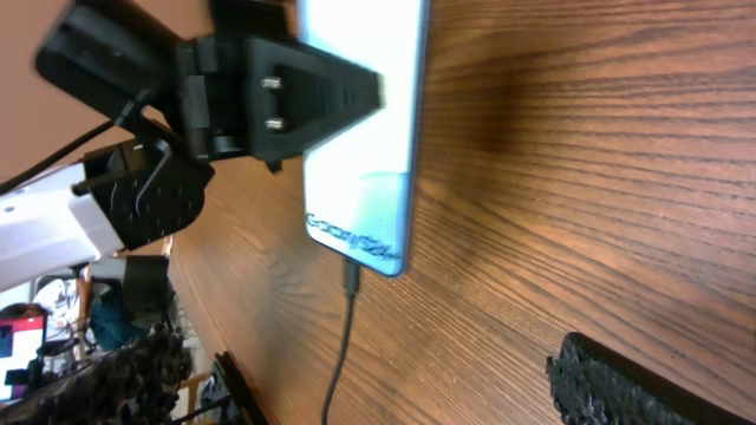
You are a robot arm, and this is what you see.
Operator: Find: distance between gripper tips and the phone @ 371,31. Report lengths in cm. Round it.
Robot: 14
